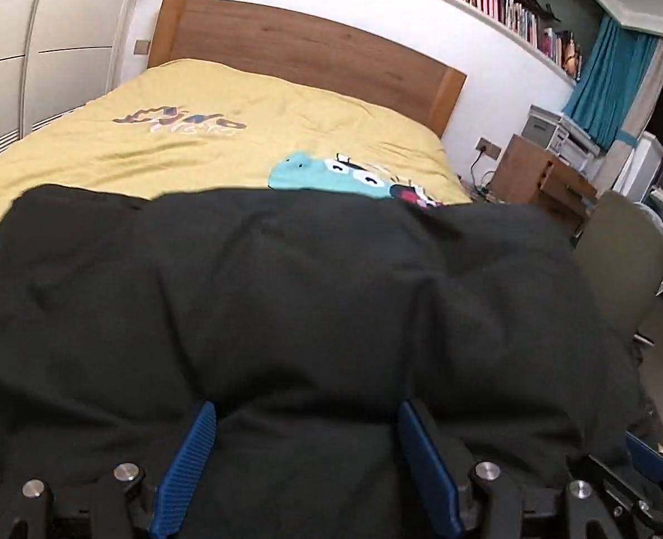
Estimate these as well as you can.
(1) Taking depth into account, what's the distance between pixel (386,150) and pixel (568,107) in cm? Digits only.
Solution: 148.8
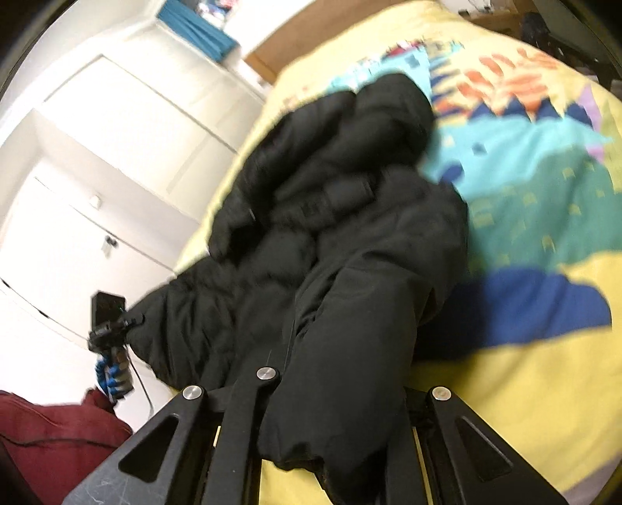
(2) Taking depth into account, what's the distance between pixel (439,449) and pixel (206,366) in cm? Digits only.
Solution: 31.0
